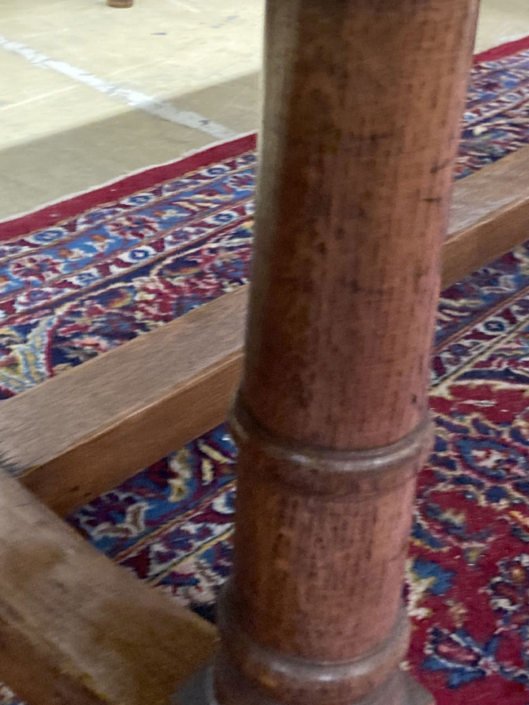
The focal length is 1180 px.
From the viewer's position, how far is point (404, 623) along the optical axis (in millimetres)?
719

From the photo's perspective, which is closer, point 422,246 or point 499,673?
point 422,246

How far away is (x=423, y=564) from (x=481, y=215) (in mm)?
562

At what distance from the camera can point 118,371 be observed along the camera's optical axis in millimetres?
1152

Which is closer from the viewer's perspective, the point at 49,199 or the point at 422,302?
the point at 422,302

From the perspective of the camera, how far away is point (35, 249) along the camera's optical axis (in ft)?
5.11

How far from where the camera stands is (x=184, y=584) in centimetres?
105

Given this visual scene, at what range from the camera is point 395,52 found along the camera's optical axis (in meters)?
0.52

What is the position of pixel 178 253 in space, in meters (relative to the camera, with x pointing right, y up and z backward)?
(-0.11, 0.13, -1.57)

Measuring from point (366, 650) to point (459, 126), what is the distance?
0.30m

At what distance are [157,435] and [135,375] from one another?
62 millimetres

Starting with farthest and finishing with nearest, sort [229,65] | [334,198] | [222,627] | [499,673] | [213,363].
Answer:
1. [229,65]
2. [213,363]
3. [499,673]
4. [222,627]
5. [334,198]

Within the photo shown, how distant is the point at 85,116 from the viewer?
6.55ft

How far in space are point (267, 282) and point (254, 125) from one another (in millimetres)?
1412

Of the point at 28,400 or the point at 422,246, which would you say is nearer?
the point at 422,246

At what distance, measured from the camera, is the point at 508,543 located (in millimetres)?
1113

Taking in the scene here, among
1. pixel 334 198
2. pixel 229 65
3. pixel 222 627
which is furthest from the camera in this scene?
pixel 229 65

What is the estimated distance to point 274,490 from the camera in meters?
0.64

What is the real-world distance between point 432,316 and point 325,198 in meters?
0.10

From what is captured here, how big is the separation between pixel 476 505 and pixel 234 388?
0.27m

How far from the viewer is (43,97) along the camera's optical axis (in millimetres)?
2064

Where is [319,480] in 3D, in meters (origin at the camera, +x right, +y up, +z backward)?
(0.03, -0.07, -0.62)

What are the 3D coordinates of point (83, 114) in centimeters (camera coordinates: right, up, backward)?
(-31, 41, -200)
